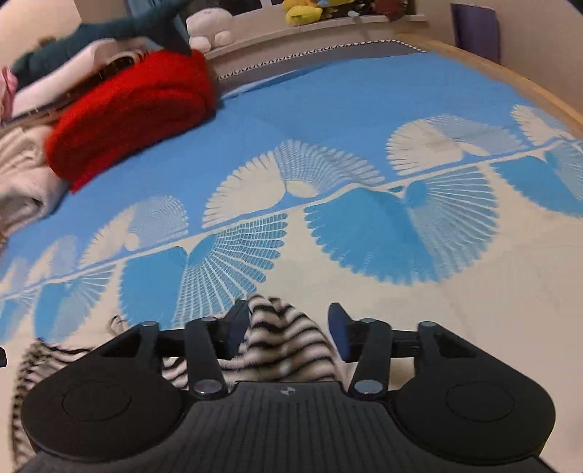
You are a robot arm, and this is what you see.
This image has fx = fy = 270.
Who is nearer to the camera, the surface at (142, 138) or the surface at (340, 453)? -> The surface at (340, 453).
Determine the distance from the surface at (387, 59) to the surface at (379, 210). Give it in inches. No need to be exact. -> About 28 inches.
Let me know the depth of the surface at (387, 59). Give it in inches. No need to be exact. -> About 28 inches.
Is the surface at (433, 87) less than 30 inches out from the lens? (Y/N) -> Y.
